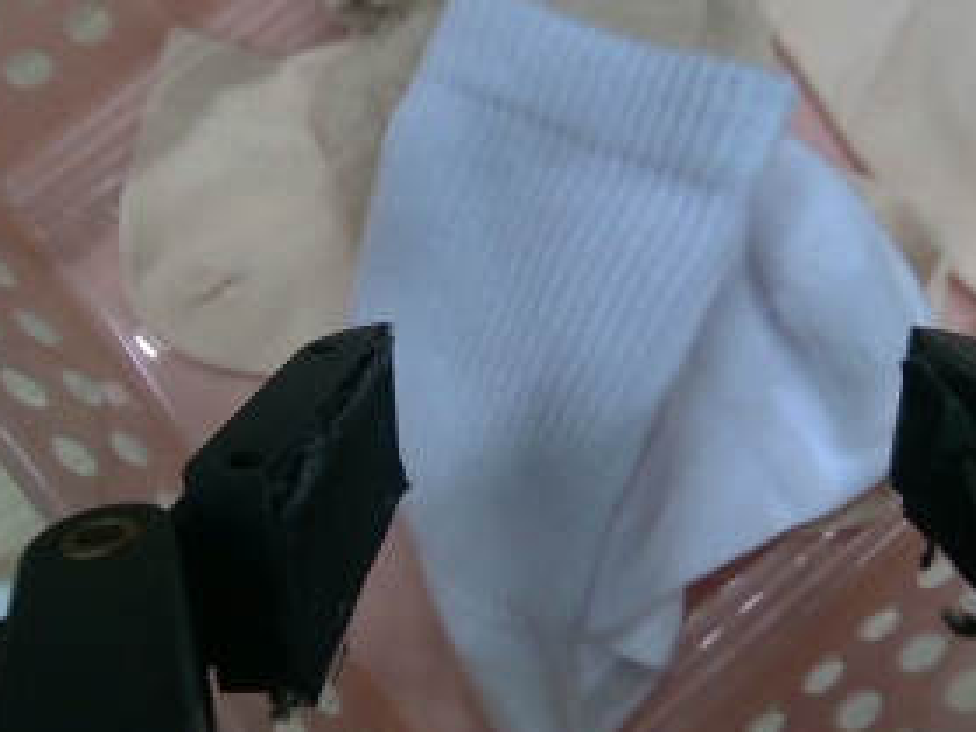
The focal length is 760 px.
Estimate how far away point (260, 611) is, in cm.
6.8
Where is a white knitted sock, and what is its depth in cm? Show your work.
Position in the image: (582, 141)
Endpoints: (444, 616), (615, 35)
Apparent size = √((615 - 444)² + (616 - 35)²) = 606 px
Real size ≈ 10.9 cm
Distance from the camera = focal length × real size / apparent size = 760 × 10.9 / 606 = 13.7 cm
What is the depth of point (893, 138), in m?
0.173
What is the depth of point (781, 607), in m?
0.164
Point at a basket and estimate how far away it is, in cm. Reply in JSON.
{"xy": [5, 12], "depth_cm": 14.0}
